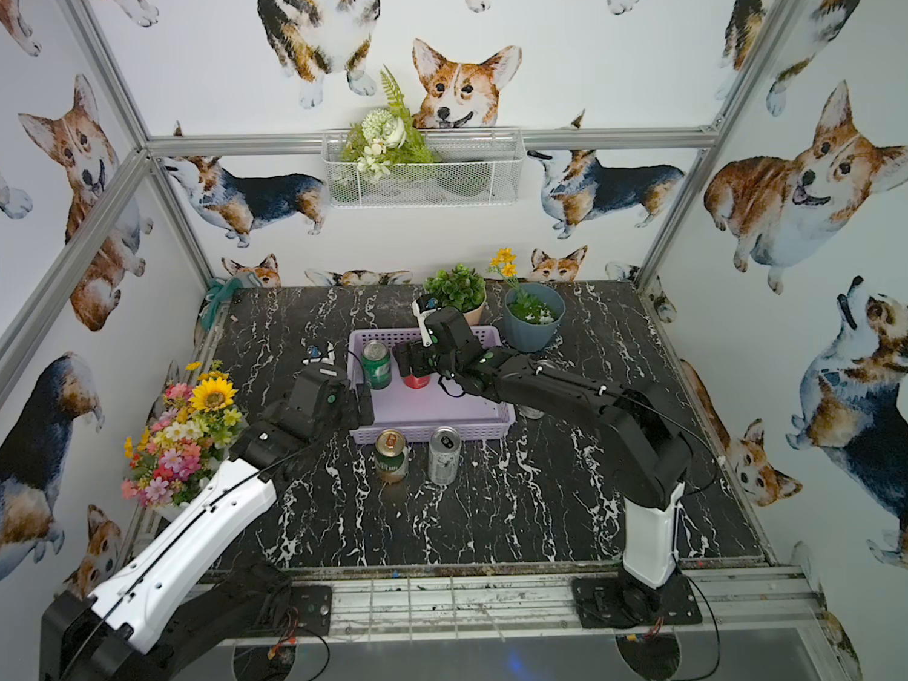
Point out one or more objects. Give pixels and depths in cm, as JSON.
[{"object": "green and red can", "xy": [390, 453], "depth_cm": 82.4}, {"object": "aluminium mounting rail", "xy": [368, 607], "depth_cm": 76.4}, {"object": "white flower fern bouquet", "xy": [385, 138], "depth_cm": 79.6}, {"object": "sunflower bouquet with white fence", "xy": [195, 428], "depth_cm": 77.9}]
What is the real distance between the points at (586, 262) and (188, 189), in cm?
101.8
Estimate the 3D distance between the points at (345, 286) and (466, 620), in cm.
83.7
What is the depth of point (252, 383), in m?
1.051
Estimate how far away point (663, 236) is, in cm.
114.4
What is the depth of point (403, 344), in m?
0.836
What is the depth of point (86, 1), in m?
0.757
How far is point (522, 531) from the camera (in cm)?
83.7
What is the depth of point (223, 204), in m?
1.073
